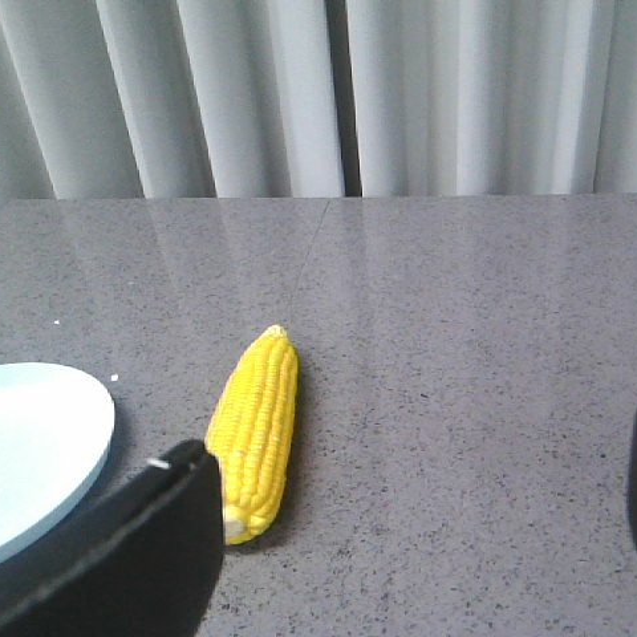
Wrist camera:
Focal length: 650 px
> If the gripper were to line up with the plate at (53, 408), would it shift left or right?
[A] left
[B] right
[A]
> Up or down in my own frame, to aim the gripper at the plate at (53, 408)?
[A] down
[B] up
[A]
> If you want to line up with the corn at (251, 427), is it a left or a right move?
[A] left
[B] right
[A]
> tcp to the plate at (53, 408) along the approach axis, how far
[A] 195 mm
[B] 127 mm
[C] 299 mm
[C]
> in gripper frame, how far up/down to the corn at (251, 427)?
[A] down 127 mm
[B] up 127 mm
[A]
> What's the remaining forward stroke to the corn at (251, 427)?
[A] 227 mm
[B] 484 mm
[A]
